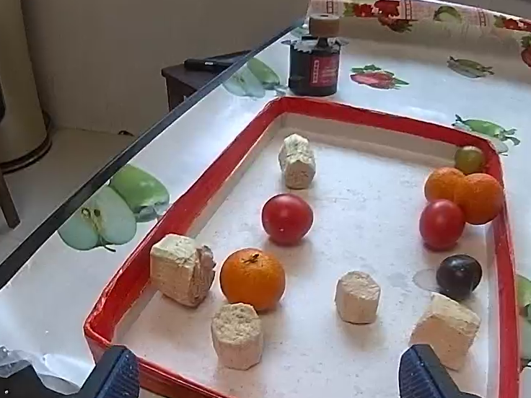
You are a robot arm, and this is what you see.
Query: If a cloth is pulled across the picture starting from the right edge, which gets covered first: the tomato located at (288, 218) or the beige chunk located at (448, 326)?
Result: The beige chunk.
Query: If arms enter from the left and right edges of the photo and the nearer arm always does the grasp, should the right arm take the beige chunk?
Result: Yes.
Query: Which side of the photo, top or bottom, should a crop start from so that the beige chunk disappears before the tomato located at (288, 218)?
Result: Bottom.
